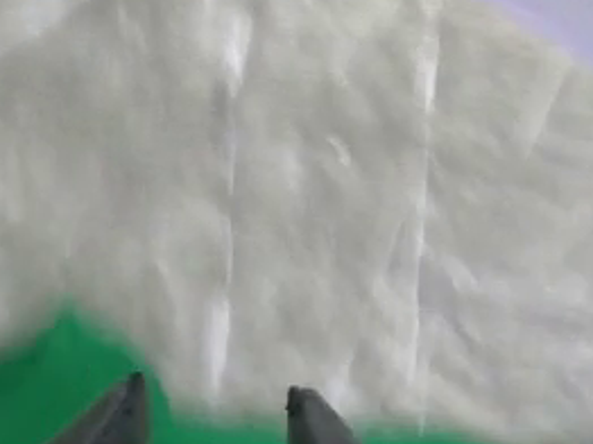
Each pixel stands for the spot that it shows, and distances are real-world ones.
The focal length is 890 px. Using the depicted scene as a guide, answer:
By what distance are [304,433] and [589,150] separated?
38.9 centimetres

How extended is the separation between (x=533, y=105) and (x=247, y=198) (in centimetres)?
17.4

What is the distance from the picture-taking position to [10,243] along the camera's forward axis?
29.4 cm

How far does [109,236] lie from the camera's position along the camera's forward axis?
31.5cm

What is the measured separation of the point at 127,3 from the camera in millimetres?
323

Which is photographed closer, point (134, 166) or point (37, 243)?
point (37, 243)

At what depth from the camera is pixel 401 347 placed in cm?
39.4

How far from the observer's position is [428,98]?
40.9cm

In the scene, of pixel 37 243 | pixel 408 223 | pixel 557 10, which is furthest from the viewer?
pixel 557 10

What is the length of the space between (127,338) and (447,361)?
16.2cm

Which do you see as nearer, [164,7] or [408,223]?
[164,7]

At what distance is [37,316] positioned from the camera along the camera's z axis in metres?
0.297

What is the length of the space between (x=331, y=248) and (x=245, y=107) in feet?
0.226

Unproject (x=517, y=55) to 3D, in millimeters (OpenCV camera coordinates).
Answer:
(106, -80, 443)

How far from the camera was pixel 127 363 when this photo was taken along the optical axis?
316mm

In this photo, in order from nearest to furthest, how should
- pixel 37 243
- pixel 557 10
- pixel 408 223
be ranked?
pixel 37 243, pixel 408 223, pixel 557 10

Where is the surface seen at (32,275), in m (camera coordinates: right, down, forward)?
(-0.090, 0.018, 0.298)

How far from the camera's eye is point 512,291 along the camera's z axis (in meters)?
0.437

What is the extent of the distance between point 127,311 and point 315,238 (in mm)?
89

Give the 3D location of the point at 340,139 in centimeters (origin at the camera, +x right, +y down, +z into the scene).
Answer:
(1.8, -3.4, 37.8)

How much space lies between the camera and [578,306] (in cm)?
46.6

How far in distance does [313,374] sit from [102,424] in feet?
0.824
